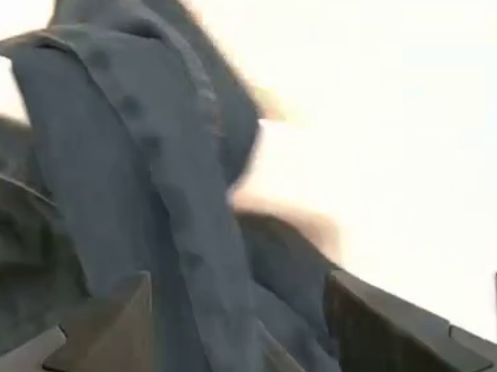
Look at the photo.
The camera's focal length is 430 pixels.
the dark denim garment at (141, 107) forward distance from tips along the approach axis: 8.8 cm.
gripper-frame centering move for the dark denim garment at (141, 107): Left by 3.3 cm, up by 4.0 cm.
